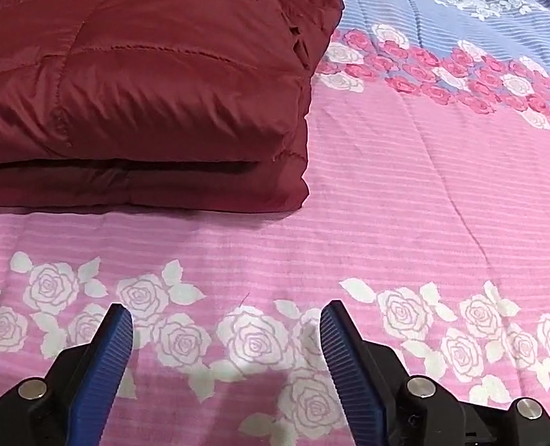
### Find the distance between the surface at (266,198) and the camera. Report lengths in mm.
175

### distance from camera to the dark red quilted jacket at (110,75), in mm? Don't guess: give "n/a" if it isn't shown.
131

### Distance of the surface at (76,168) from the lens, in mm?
150

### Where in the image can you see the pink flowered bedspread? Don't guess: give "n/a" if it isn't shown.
(477,200)

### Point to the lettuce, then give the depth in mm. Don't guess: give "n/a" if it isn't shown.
n/a

